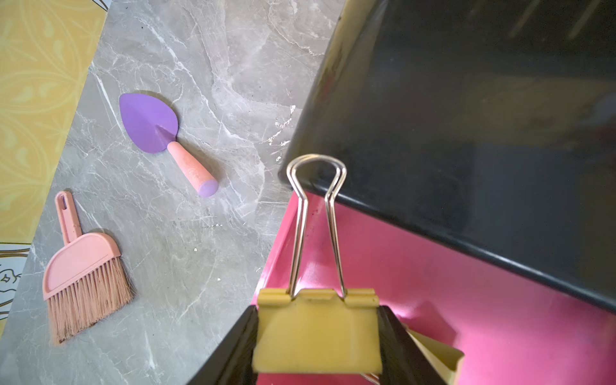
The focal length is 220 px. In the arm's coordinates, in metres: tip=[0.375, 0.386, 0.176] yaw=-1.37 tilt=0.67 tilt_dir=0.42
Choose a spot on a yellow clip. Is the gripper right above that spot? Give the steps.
Yellow clip: pixel (317, 327)
Where the gripper would land: (315, 316)
Offset right in the image: about 0.003 m
Offset up in the image: about 0.000 m
Image right, in the arm's axes = (cos(yaw), sin(yaw)) = (cos(-1.37), sin(-1.37)) = (0.199, -0.980)
Image up, in the arm's axes = (-sin(yaw), cos(yaw)) = (0.980, 0.199)
Move = offset right * image right + offset up * image up = 0.003 * (0.199, -0.980) + 0.000 * (0.980, 0.199) = (0.001, -0.003) m
Target = tip + move = (0.375, 0.386) + (0.001, -0.003) = (0.376, 0.383) m
Length of the move = sqrt(0.001^2 + (-0.003)^2) = 0.003 m
Lined up (within 0.02 m)? 0.003 < 0.02, so yes
